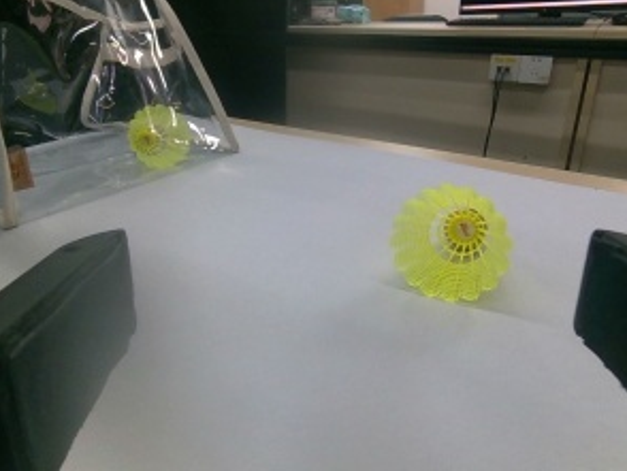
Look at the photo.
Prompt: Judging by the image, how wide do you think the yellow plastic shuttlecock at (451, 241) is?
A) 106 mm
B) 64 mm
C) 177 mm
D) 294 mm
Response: B)

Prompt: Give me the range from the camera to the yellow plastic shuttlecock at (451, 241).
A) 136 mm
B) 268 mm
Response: B)

